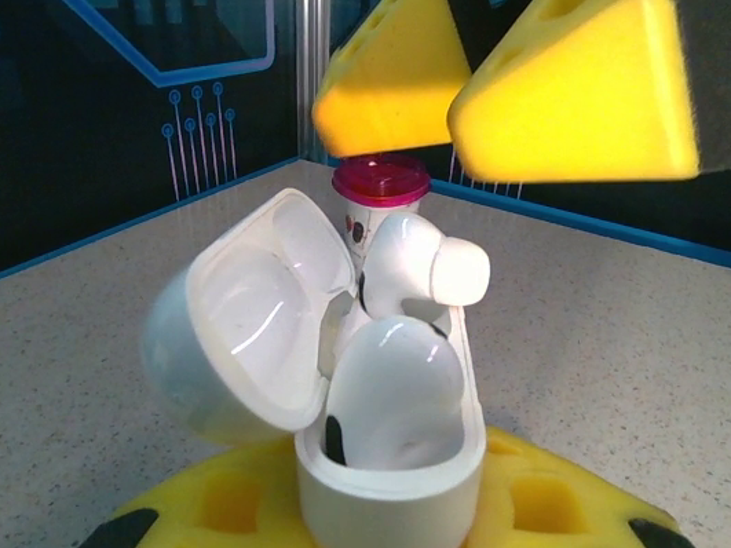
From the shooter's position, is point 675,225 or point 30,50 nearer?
point 30,50

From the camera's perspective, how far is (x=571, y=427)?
37.8 cm

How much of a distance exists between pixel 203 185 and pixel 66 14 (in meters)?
0.270

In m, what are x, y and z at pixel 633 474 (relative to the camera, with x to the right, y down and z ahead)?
(0.175, 0.130, 0.344)

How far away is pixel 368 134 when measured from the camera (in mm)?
158

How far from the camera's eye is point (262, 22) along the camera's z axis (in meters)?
0.763

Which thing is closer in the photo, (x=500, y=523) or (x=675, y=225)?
(x=500, y=523)

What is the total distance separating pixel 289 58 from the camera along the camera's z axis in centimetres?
83.5

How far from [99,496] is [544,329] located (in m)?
0.366

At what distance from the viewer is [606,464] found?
0.349m

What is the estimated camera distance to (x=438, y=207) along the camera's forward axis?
0.721 metres

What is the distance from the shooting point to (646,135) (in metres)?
0.083

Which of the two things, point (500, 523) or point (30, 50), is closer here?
point (500, 523)

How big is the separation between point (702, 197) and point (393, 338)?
28.96 inches

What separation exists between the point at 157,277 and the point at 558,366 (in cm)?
38.2

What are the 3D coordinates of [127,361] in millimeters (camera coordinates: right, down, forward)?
(-186, 68, 425)

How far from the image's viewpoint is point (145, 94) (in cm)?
64.1

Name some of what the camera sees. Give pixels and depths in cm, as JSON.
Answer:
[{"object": "white charging case", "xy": [387, 489], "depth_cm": 5.2}, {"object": "pink-lidded cup", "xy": [380, 193], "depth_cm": 48.1}]
